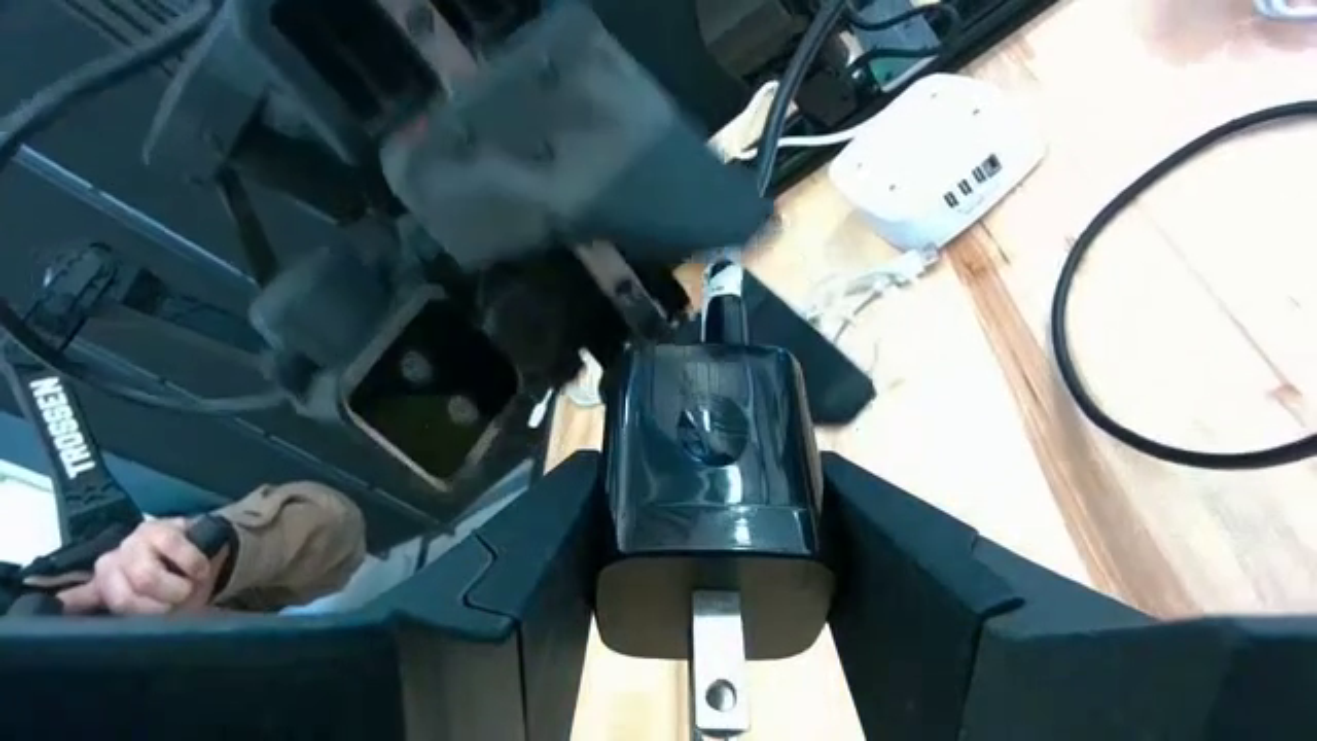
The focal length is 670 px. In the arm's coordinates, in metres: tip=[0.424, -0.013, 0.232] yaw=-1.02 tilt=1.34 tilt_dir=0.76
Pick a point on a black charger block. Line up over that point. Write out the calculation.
Black charger block: pixel (710, 441)
Going straight down, the gripper lands at: (718, 481)
Offset right in the picture ≈ 0.010 m
Offset up in the picture ≈ -0.010 m, after correcting for the viewing angle (in raw pixels, the point is above the landing spot)
Picture right, in the arm's axes = (cos(yaw), sin(yaw)) = (cos(-1.02), sin(-1.02)) = (0.523, -0.852)
Picture up, in the arm's axes = (-sin(yaw), cos(yaw)) = (0.852, 0.523)
Move = offset right × picture right + offset up × picture up = 0.010 × (0.523, -0.852) + (-0.010) × (0.852, 0.523) = (-0.003, -0.014) m
Goal = tip + move = (0.424, -0.013) + (-0.003, -0.014) = (0.421, -0.027) m
Length of the move = √((-0.003)² + (-0.014)²) = 0.014 m
Lined up before the move (within 0.02 m)? 0.014 < 0.02, so yes
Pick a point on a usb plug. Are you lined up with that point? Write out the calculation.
Usb plug: pixel (725, 305)
Going straight down, the gripper lands at: (718, 481)
Offset right in the picture ≈ 0.013 m
Offset up in the picture ≈ 0.025 m
Picture right, in the arm's axes = (cos(yaw), sin(yaw)) = (cos(-1.02), sin(-1.02)) = (0.523, -0.852)
Picture up, in the arm's axes = (-sin(yaw), cos(yaw)) = (0.852, 0.523)
Move = offset right × picture right + offset up × picture up = 0.013 × (0.523, -0.852) + 0.025 × (0.852, 0.523) = (0.028, 0.002) m
Goal = tip + move = (0.424, -0.013) + (0.028, 0.002) = (0.452, -0.011) m
Length of the move = √(0.028² + 0.002²) = 0.028 m
Lined up (within 0.02 m)? 0.028 ≥ 0.02, so no
